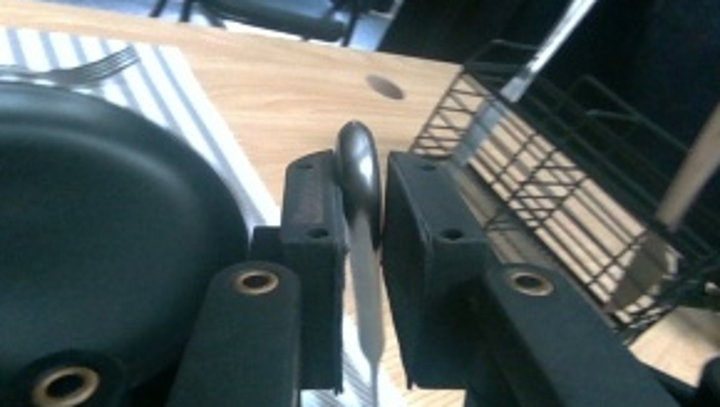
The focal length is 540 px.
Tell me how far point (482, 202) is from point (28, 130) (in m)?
0.36

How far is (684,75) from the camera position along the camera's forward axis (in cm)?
133.0

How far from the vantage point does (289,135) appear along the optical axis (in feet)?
1.48

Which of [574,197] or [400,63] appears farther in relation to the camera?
[400,63]

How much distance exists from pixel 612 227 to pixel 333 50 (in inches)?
14.56

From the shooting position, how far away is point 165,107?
1.303 feet

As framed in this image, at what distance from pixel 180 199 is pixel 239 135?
0.12m

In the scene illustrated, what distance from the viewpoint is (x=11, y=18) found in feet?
1.28

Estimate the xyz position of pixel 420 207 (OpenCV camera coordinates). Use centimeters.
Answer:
(0.9, 0.0, 8.6)

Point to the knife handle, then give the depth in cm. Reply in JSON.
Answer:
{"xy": [358, 182], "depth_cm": 9.9}

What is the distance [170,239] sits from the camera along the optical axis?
290 mm

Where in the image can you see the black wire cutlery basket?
[542, 165]

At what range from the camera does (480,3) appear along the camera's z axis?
1.62 metres

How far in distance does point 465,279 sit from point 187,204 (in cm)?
26.0

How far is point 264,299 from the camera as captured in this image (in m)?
0.07

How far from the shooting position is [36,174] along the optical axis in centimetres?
27.9

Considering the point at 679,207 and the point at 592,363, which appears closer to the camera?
the point at 592,363

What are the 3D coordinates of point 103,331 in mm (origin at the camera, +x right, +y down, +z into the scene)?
(-115, 57, 234)

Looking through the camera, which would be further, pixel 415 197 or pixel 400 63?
pixel 400 63
